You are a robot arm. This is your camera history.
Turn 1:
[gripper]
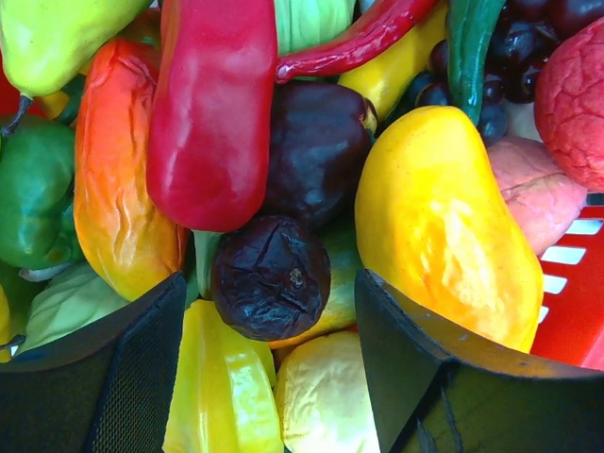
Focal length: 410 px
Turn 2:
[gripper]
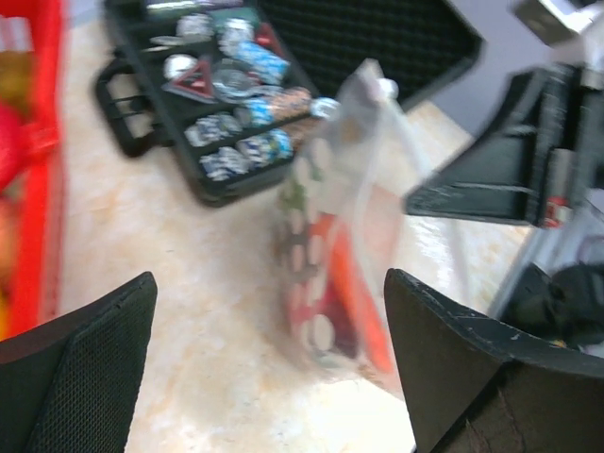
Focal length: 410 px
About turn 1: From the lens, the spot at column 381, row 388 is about 11 cm away.
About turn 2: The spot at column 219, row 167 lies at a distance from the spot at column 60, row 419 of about 42 cm.
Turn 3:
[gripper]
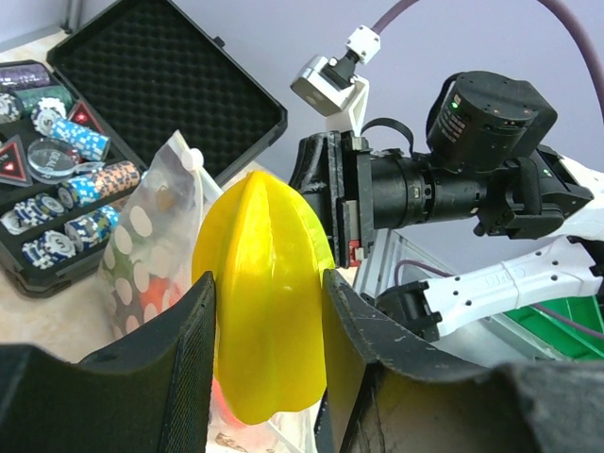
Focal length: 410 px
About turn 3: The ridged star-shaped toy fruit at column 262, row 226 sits 14 cm from the camera.
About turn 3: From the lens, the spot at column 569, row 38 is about 58 cm away.
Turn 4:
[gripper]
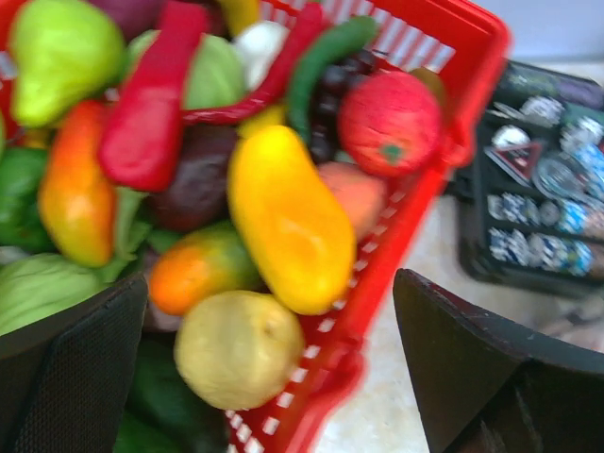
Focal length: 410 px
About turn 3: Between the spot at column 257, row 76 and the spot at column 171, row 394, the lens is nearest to the spot at column 171, row 394.
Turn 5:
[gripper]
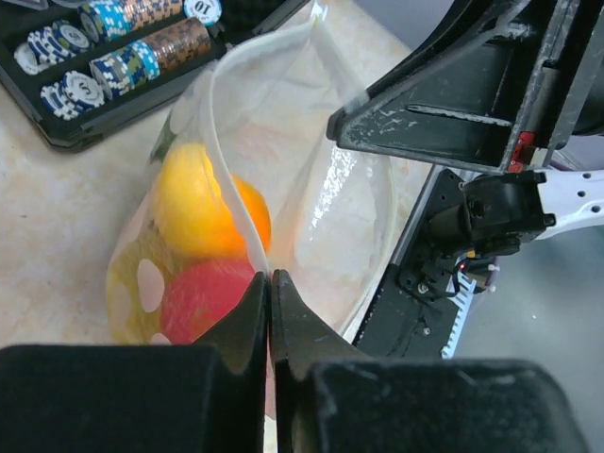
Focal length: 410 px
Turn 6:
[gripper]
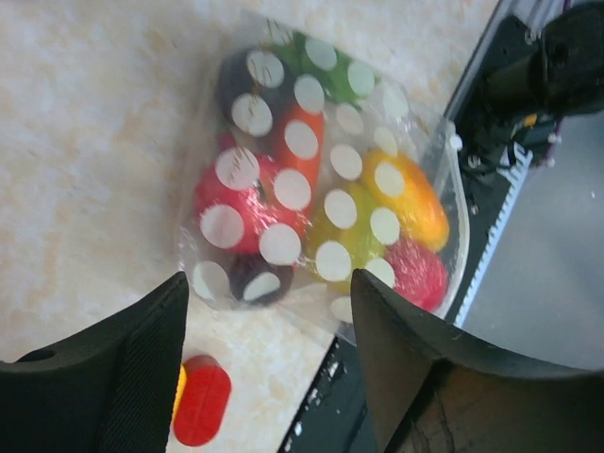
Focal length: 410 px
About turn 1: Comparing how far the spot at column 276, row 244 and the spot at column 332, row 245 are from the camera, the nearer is the spot at column 276, row 244.
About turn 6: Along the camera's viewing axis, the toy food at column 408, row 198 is 35 cm out.
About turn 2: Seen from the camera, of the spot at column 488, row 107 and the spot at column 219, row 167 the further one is the spot at column 488, row 107.
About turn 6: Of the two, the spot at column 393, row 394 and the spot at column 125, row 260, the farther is the spot at column 125, row 260.
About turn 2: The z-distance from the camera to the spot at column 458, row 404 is 9 cm.
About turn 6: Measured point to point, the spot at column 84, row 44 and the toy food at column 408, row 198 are 29 cm apart.
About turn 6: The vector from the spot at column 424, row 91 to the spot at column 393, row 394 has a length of 41 cm.
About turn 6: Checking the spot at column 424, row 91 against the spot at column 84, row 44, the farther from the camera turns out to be the spot at column 424, row 91.
